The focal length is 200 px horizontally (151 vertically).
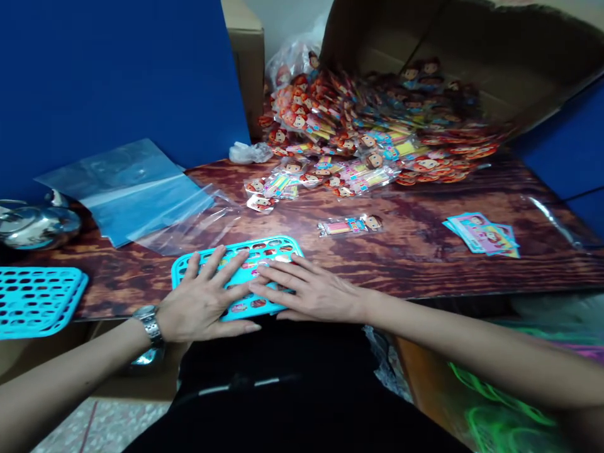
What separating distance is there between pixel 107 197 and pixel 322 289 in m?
0.563

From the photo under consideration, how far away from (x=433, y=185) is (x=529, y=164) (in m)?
0.284

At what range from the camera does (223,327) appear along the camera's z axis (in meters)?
0.231

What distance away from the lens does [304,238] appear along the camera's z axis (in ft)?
1.447

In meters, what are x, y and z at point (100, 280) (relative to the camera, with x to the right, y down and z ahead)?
(-0.409, 0.147, 0.359)

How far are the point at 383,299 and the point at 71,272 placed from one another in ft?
1.876

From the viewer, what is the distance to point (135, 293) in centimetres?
35.4

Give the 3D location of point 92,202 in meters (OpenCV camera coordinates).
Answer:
(-0.506, -0.076, 0.423)

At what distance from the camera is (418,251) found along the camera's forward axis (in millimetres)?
446

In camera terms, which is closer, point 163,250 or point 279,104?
point 163,250

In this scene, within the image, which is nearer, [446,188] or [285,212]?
[285,212]

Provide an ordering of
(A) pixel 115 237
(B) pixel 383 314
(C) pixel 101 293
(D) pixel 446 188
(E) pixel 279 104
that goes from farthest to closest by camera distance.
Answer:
(D) pixel 446 188 > (E) pixel 279 104 > (A) pixel 115 237 > (C) pixel 101 293 > (B) pixel 383 314

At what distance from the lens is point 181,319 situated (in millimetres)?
219

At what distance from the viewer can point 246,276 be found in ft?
0.953

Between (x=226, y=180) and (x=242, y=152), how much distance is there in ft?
0.342

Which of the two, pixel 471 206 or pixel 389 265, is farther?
pixel 471 206

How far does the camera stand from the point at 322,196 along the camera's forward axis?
1.660 ft

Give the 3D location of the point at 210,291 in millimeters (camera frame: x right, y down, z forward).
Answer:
(-122, 116, 253)

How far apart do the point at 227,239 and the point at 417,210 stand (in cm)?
45.4

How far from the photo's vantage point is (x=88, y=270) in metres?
0.365

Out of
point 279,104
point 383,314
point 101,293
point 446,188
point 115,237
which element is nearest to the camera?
point 383,314

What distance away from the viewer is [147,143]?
41.0 cm

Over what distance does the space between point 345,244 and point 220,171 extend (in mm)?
422
